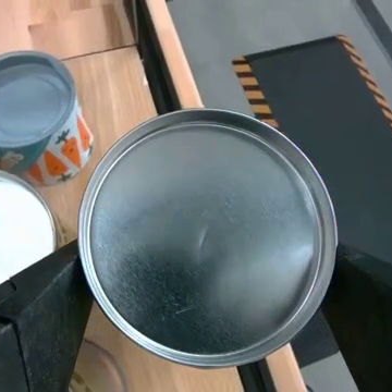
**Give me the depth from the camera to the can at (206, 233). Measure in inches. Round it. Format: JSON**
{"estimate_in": 4}

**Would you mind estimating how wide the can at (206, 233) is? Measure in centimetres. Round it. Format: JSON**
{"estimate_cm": 6}

